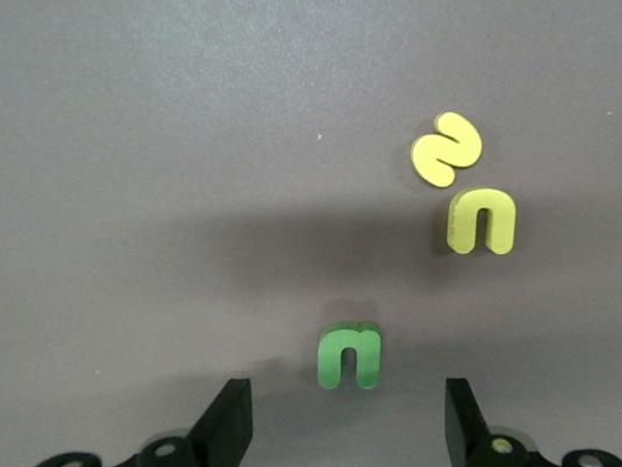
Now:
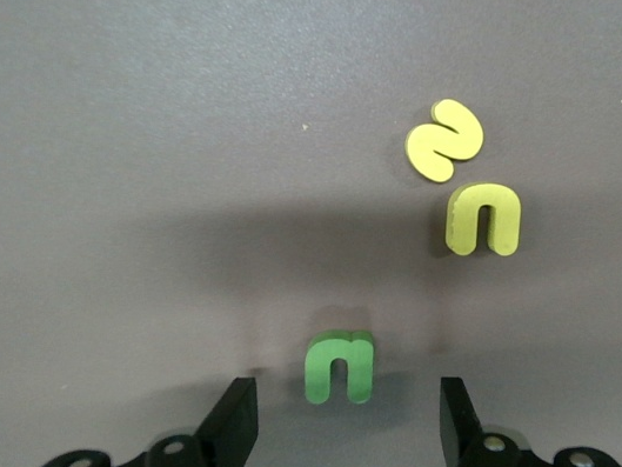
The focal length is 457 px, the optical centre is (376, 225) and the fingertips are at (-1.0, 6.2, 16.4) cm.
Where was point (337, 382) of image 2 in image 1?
[347, 369]
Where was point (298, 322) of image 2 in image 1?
[310, 315]
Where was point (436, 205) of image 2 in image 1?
[439, 207]
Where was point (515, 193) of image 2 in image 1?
[511, 197]
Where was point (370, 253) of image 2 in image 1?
[378, 251]
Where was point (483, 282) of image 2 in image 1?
[482, 279]
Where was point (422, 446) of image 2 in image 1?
[425, 430]
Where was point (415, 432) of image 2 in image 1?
[419, 416]
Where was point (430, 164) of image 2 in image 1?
[434, 170]
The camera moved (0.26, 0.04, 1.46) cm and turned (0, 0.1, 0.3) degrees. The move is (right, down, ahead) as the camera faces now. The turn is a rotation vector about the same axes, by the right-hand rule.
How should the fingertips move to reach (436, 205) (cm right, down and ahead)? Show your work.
Same point in image 1: (439, 207)
Lens distortion: small
Without the rotation = (439, 207) rotated by (0, -0.1, -0.3) degrees = (438, 207)
Shift in x = 438 - 436 = 2 px, too small to triangulate
Depth ≈ 15.4 cm
Right of the camera = (x - centre x) · depth / focal length = (436 - 376) · 15.4 / 457 = 2.0 cm
Down from the camera = (y - centre y) · depth / focal length = (205 - 225) · 15.4 / 457 = -0.7 cm
From the fingertips = (right, down, depth) - fingertips = (2.0, -0.7, 15.4) - (-1.0, 6.2, 16.4) = (3.0, -6.9, -1.0) cm
Would the fingertips close on that exact spot? no
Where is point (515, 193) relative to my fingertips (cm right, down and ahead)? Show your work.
Same point in image 1: (511, 197)
Lens distortion: small
Without the rotation = (511, 197) rotated by (0, -0.1, -0.3) degrees = (510, 196)
Shift in x = 510 - 515 = -5 px, too small to triangulate
Depth ≈ 15.6 cm
Right of the camera = (x - centre x) · depth / focal length = (515 - 376) · 15.6 / 457 = 4.7 cm
Down from the camera = (y - centre y) · depth / focal length = (193 - 225) · 15.6 / 457 = -1.1 cm
From the fingertips = (right, down, depth) - fingertips = (4.7, -1.1, 15.6) - (-1.0, 6.2, 16.4) = (5.7, -7.3, -0.8) cm
Would the fingertips close on that exact spot? no
